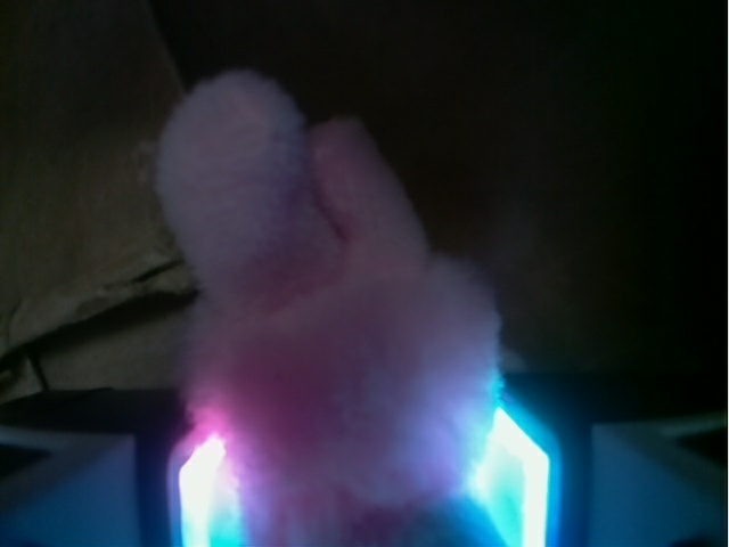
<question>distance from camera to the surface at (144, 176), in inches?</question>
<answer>2.5</answer>
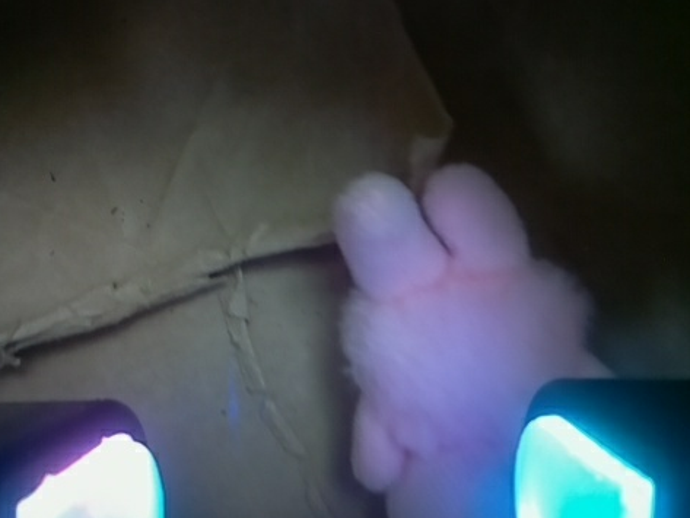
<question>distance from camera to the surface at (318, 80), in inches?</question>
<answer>4.5</answer>
